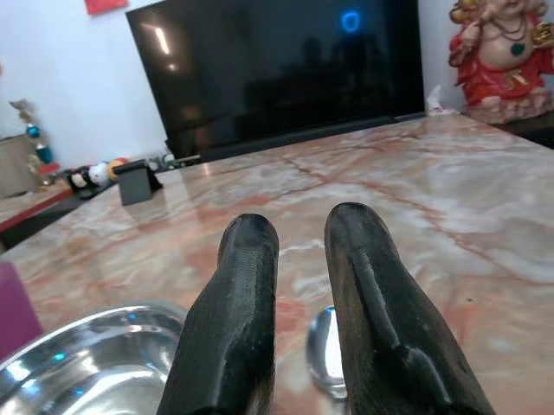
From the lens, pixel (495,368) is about 0.189m away.
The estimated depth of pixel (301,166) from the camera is 0.649m.
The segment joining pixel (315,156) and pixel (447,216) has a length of 0.377m.
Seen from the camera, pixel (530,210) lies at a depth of 0.327m.
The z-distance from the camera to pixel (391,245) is 0.084m.
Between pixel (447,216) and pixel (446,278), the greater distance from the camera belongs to pixel (447,216).
